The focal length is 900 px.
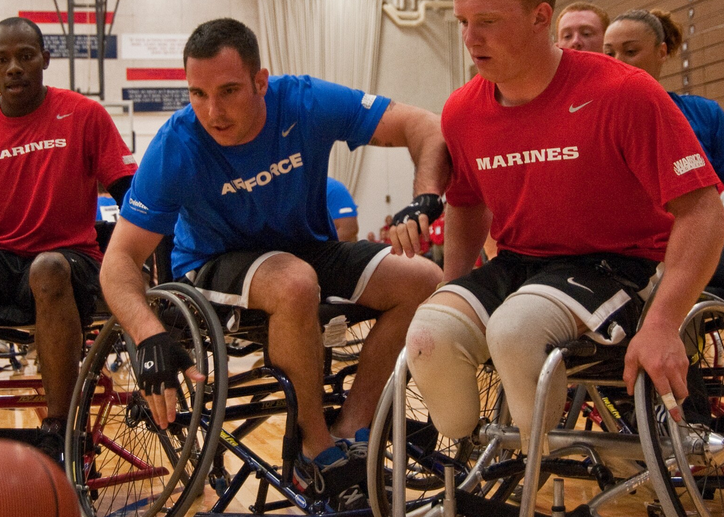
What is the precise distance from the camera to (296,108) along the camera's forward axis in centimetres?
238

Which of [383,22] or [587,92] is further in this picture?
[383,22]

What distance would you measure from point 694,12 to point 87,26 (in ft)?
29.9

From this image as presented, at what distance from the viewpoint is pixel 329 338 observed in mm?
2298

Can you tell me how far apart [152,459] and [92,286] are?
2.29ft

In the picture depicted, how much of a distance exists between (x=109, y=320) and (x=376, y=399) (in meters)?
0.71

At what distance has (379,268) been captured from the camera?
2.31 meters

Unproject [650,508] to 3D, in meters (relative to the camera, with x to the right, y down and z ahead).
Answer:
(0.66, 0.57, 2.09)

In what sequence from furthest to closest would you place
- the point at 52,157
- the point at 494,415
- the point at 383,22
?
the point at 383,22
the point at 52,157
the point at 494,415

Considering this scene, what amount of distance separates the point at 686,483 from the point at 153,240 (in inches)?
55.8

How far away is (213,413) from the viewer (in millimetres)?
1887

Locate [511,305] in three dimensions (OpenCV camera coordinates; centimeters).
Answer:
(27, 9, 167)

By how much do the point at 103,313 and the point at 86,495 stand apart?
64cm

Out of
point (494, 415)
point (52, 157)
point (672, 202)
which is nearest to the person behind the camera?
point (672, 202)

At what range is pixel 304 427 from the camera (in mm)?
2097

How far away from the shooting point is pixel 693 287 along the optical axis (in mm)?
1610

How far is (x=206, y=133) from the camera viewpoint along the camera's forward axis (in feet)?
7.61

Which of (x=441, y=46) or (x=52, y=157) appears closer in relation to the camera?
(x=52, y=157)

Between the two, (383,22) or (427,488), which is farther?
(383,22)

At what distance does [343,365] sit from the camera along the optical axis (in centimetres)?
513

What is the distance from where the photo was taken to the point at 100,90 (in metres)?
10.9

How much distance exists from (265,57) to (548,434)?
13.6m

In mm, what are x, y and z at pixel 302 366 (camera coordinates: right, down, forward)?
(-137, 249, 2084)
